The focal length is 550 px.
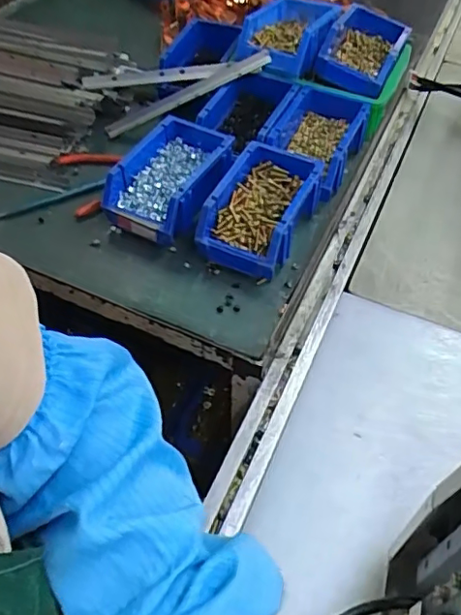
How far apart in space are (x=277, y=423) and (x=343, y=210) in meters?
0.323

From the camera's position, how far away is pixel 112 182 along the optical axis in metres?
0.673

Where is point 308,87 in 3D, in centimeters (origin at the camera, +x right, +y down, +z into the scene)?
(11.1, -31.3, 76.1)

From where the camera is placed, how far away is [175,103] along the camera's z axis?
828 mm

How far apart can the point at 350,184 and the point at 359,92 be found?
130mm

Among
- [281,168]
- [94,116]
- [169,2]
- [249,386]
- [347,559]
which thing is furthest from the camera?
[169,2]

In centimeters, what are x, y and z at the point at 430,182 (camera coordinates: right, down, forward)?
(28.6, -17.9, 76.3)

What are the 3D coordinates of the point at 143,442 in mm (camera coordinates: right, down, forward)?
(-49, 76, 317)

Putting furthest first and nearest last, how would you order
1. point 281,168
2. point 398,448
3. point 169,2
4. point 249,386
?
point 169,2 → point 281,168 → point 249,386 → point 398,448

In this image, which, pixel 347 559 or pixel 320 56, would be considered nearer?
pixel 347 559

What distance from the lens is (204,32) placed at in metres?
0.928

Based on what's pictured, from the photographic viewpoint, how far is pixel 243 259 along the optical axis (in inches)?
24.49

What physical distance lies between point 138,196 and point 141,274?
4.01 inches

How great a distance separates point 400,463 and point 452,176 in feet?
1.459

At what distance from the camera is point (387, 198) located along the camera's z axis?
29.46 inches

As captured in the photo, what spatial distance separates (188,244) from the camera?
0.657 meters

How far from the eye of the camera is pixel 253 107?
2.593ft

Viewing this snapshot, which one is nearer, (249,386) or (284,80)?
(249,386)

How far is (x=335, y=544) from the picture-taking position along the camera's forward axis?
1.629 feet

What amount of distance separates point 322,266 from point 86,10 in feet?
2.966

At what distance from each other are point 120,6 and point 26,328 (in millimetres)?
1083

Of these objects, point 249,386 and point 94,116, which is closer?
point 249,386

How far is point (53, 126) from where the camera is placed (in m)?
0.780
